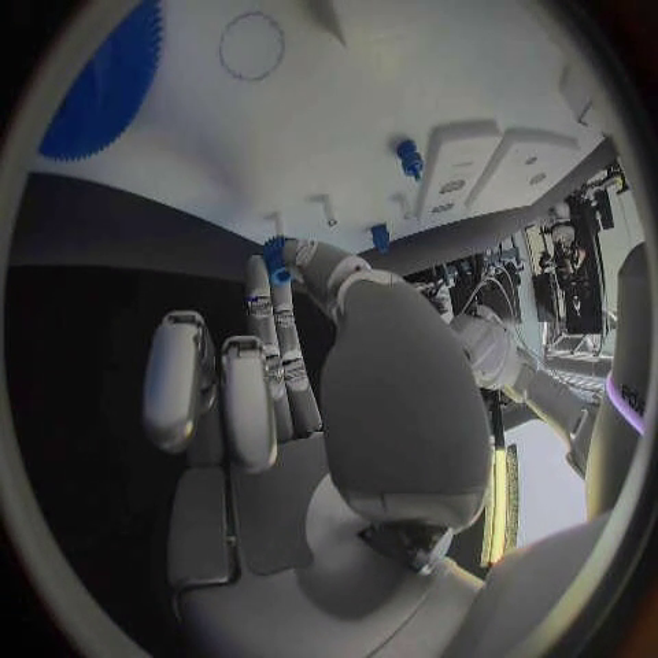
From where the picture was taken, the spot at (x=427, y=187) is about 131 mm away.
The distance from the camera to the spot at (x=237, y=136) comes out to 67 mm.
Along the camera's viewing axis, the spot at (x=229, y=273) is 232 mm out.
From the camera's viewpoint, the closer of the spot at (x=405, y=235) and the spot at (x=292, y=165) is the spot at (x=292, y=165).
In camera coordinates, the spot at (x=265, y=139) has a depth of 74 mm.
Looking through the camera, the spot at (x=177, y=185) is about 75 mm away.
